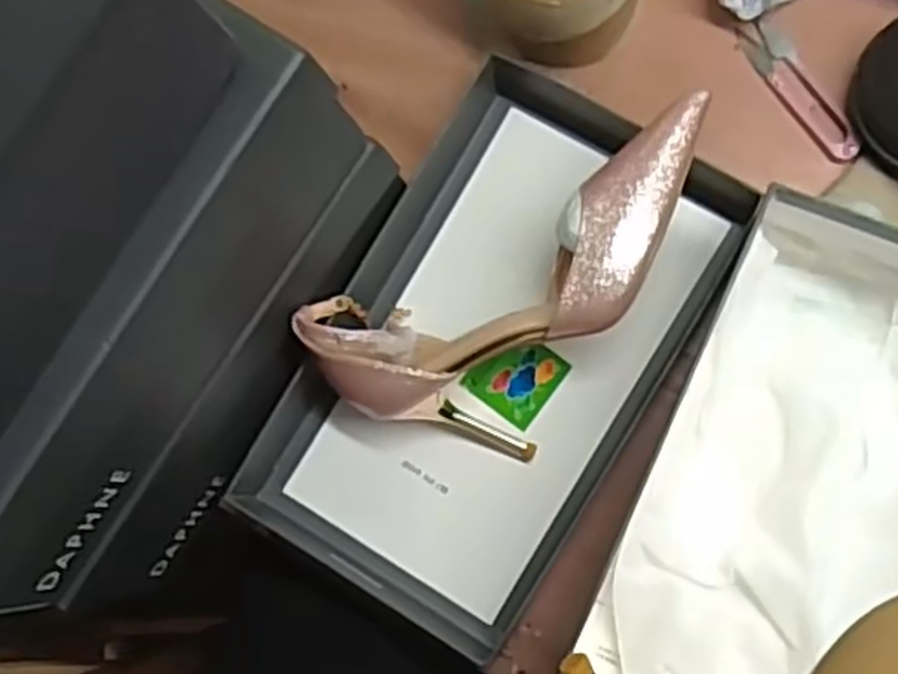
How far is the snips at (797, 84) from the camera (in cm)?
56.3
